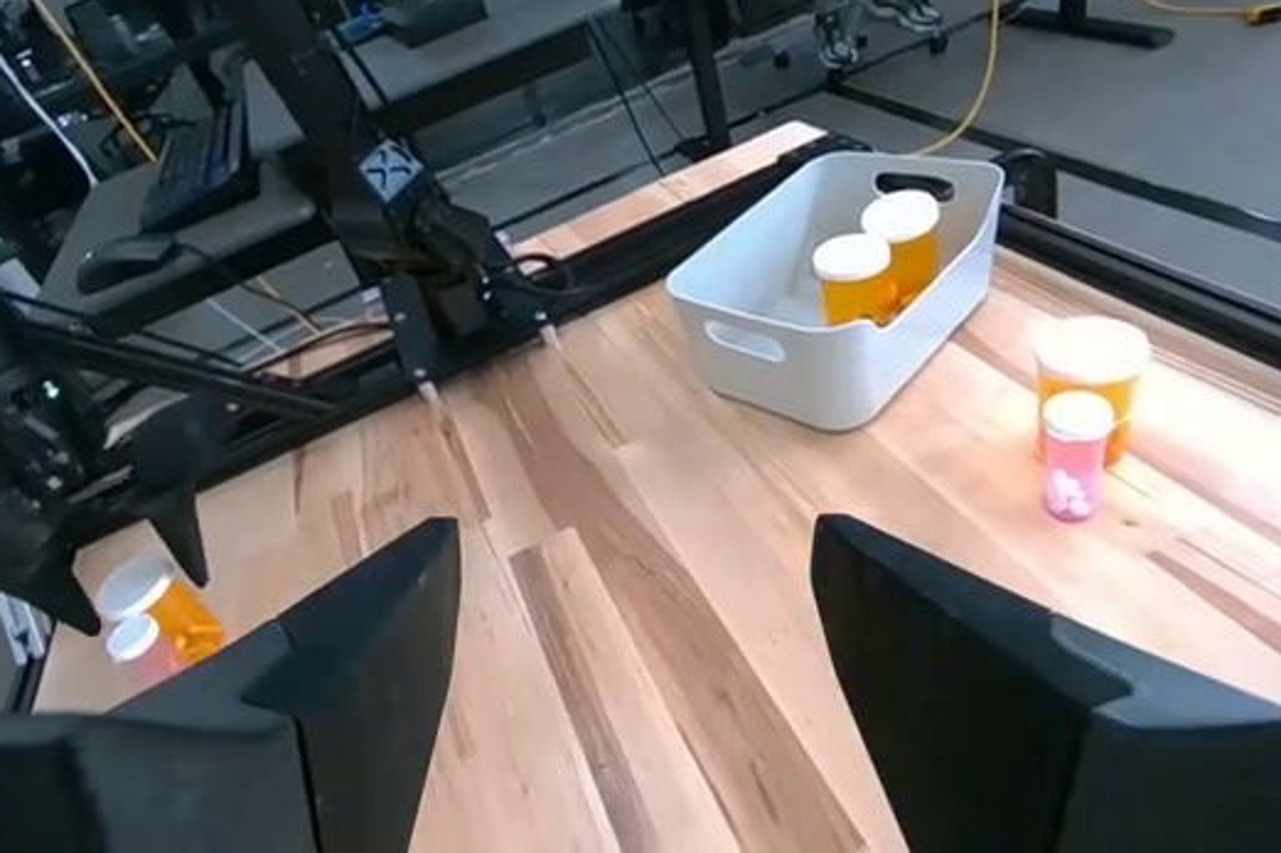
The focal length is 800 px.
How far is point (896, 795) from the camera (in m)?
0.09
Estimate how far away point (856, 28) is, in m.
3.09
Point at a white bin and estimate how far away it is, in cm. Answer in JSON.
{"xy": [819, 372], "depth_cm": 44.4}
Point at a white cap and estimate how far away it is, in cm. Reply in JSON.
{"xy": [854, 254], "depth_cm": 49.5}
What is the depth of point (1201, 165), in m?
2.00
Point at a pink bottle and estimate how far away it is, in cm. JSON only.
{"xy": [1078, 411], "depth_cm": 35.3}
